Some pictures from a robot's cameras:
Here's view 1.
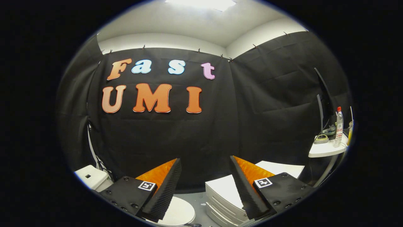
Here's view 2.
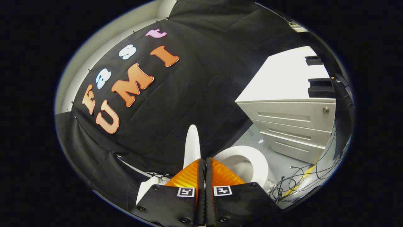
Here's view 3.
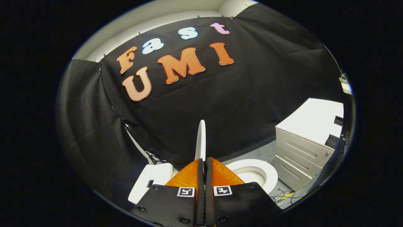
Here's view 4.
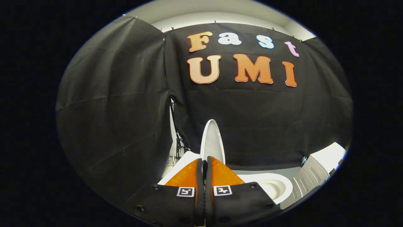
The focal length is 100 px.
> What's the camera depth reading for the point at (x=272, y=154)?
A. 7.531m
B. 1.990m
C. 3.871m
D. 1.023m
D
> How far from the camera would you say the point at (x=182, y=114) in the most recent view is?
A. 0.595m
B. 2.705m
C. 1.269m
C
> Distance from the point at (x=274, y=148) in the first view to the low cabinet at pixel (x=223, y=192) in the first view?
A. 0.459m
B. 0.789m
B
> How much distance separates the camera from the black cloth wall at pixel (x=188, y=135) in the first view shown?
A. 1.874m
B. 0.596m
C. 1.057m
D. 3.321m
C
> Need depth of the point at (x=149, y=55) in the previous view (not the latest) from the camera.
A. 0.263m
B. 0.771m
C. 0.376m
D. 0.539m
B
